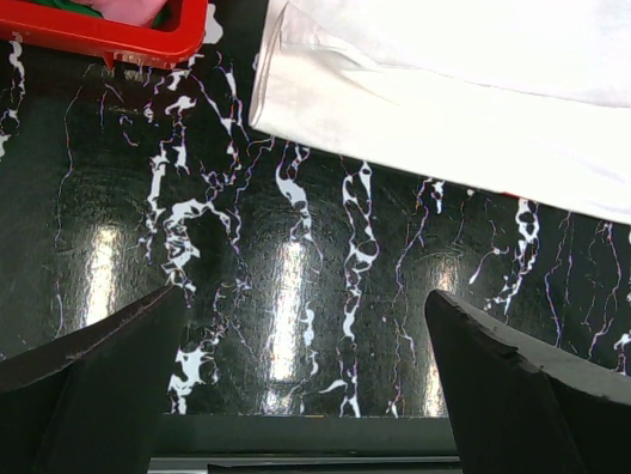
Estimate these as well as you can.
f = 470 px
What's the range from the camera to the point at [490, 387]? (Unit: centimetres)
~9.8 centimetres
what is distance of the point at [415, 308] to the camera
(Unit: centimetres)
~39.2 centimetres
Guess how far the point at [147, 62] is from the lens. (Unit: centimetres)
~31.5 centimetres
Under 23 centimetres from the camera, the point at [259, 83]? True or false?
false
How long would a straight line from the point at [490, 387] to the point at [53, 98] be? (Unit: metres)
~0.335 metres
